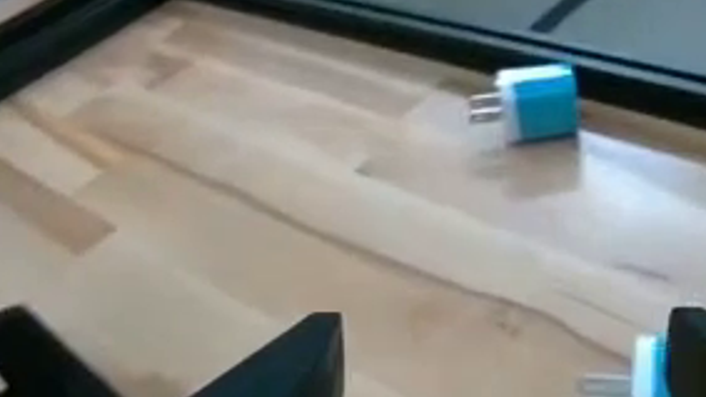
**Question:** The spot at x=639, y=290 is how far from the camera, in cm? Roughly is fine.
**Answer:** ~30 centimetres.

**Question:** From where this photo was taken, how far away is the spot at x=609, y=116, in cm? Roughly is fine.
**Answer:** ~38 centimetres.

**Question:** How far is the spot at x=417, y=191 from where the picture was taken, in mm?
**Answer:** ~380 millimetres.

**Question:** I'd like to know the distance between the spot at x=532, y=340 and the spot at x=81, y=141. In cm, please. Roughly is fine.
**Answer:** ~32 centimetres.

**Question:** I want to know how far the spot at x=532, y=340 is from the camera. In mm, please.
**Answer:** ~294 millimetres.

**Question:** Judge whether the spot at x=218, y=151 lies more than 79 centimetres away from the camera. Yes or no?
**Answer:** No.

